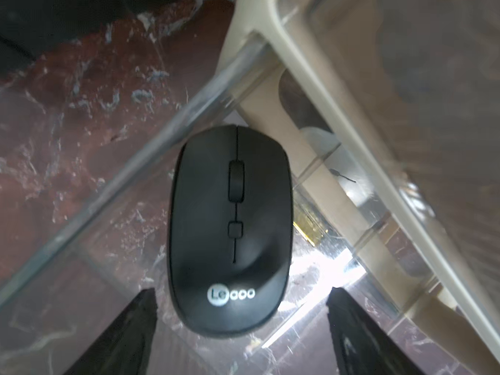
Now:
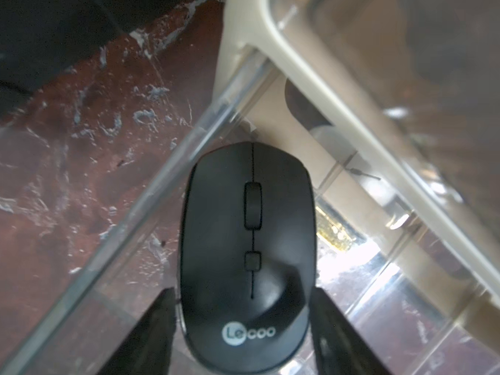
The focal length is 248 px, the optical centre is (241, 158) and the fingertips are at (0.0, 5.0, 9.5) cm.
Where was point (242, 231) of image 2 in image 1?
[226, 203]
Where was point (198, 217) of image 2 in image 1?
[186, 189]
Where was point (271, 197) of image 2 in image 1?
[253, 175]
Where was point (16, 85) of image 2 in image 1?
[21, 48]
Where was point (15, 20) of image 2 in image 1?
out of view
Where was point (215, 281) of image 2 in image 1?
[201, 246]
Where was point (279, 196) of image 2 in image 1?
[260, 176]
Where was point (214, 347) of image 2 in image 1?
[200, 307]
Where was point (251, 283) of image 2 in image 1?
[234, 249]
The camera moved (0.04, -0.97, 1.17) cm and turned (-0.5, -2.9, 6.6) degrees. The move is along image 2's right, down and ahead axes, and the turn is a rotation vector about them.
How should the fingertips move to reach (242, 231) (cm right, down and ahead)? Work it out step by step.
In image 1: (226, 203)
Lens distortion: small
Without the rotation = (226, 203) rotated by (0.5, 2.9, -6.6) degrees = (244, 201)
Disparity in y = 201 - 231 = -30 px
Pixels from centre = 201 - 158 = 43 px
Depth = (focal length · move down - pixels from centre · move ahead) / disparity = (248 · (-0.97) - 43 · 1.17) / (-30) = (-240.56 - 50.31) / (-30) = -290.87 / (-30) = 9.7 cm
Right of the camera ≈ 0.0 cm
Down from the camera ≈ 2.7 cm
Offset = (right, down, depth) - fingertips = (0.0, 2.7, 9.7) - (0.0, 5.0, 9.5) = (0.0, -2.3, 0.2) cm
Between the fingers? no
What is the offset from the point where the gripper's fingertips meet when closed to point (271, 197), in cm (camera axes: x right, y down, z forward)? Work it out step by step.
In image 1: (253, 175)
Lens distortion: small
Without the rotation = (253, 175) rotated by (0.5, 2.9, -6.6) degrees = (267, 171)
Disparity in y = 171 - 197 = -26 px
Pixels from centre = 171 - 158 = 13 px
Depth = (focal length · move down - pixels from centre · move ahead) / disparity = (248 · (-0.97) - 13 · 1.17) / (-26) = (-240.56 - 15.21) / (-26) = -255.77 / (-26) = 9.8 cm
Right of the camera = (x - centre x) · depth / focal length = (271 - 241) · 9.8 / 248 = 1.2 cm
Down from the camera = (y - centre y) · depth / focal length = (197 - 158) · 9.8 / 248 = 1.5 cm
Offset = (right, down, depth) - fingertips = (1.2, 1.5, 9.8) - (0.0, 5.0, 9.5) = (1.2, -3.5, 0.3) cm
Between the fingers? no
